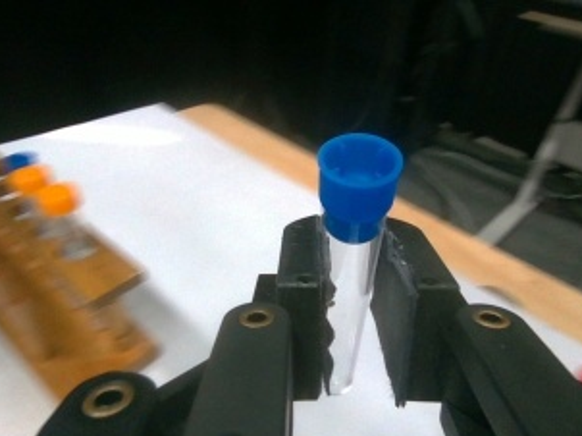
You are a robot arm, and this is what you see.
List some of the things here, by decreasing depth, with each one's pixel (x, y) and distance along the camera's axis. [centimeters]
- test tube with orange cap: [27, 180]; 24.8 cm
- test tube with orange cap: [58, 203]; 23.7 cm

